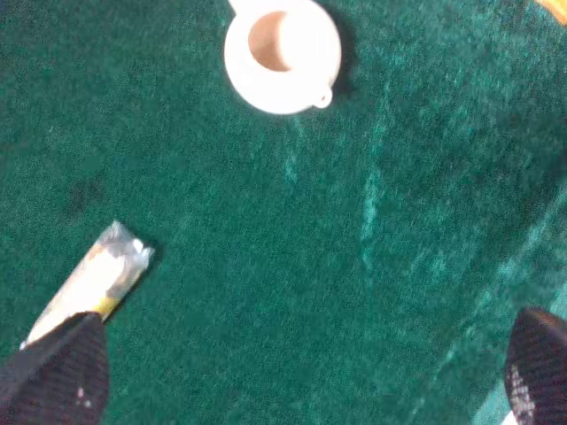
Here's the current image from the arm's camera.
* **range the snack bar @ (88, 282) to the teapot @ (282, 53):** 22 cm
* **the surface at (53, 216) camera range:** 41 cm
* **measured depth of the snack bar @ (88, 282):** 40 cm
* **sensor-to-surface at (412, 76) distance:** 42 cm
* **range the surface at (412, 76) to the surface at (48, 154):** 29 cm
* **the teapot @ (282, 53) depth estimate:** 40 cm
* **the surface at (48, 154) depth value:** 42 cm
